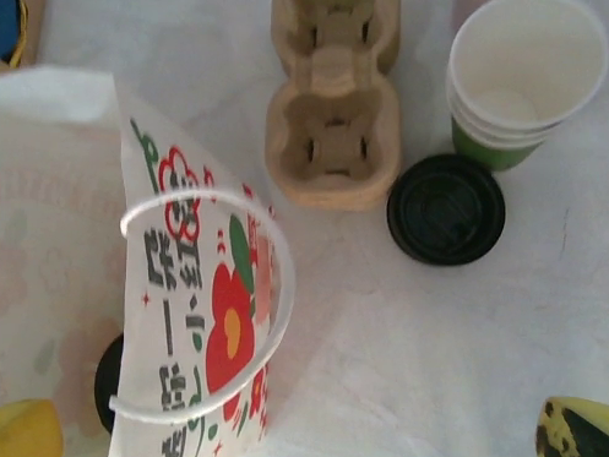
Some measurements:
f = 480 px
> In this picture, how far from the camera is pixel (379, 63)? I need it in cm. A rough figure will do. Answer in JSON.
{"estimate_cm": 39}
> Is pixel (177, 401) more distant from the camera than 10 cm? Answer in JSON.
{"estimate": true}
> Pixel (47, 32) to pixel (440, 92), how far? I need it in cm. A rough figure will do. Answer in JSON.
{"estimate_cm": 46}
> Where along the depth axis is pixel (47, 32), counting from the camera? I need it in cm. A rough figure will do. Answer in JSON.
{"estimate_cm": 56}
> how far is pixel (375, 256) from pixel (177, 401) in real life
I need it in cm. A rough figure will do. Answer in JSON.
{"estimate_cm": 25}
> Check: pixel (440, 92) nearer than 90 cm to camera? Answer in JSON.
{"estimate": true}
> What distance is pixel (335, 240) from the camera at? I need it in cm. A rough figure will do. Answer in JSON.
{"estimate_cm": 44}
